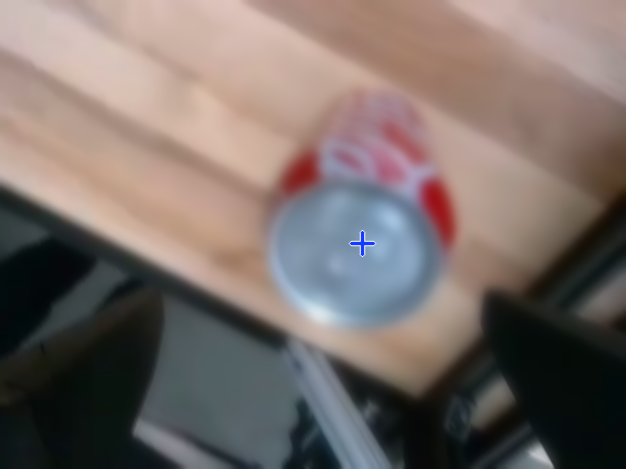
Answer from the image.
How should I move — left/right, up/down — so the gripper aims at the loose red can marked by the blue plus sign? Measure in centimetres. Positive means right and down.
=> [1.0, -0.7]
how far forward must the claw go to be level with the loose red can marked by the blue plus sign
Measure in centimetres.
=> 2.1
